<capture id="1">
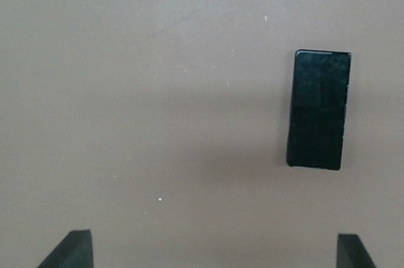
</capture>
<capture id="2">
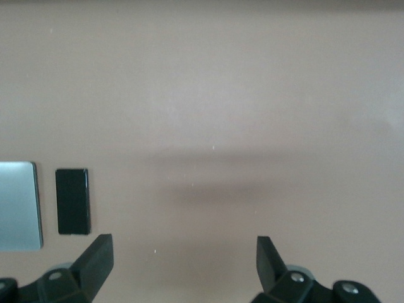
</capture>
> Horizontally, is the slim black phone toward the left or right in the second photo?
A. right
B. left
B
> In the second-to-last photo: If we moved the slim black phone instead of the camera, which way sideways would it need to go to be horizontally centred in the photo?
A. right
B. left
B
